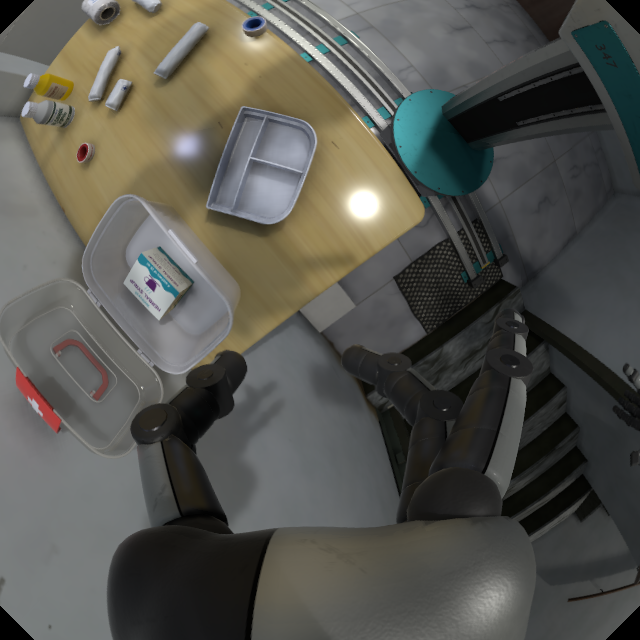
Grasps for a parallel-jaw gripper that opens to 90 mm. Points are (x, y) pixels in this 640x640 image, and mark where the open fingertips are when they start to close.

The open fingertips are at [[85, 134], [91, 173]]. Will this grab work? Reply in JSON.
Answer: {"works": true}

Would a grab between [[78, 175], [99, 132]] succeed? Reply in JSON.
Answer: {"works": true}

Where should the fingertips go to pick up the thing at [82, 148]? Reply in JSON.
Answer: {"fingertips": [[83, 168], [92, 137]]}

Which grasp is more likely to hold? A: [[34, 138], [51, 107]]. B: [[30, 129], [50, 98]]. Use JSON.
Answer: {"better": "B", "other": "misses"}

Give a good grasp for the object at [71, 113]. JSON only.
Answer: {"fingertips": [[31, 125], [49, 97]]}

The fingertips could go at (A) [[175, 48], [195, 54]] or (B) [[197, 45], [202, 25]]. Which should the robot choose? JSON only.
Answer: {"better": "A", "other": "finger_hits_object"}

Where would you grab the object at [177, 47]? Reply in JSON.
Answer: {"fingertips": [[165, 54], [195, 62]]}

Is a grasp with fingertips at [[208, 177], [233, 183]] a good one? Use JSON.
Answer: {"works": true}

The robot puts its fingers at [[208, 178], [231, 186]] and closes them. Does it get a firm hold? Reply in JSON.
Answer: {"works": true}

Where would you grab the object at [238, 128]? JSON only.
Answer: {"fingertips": [[210, 158], [242, 169]]}

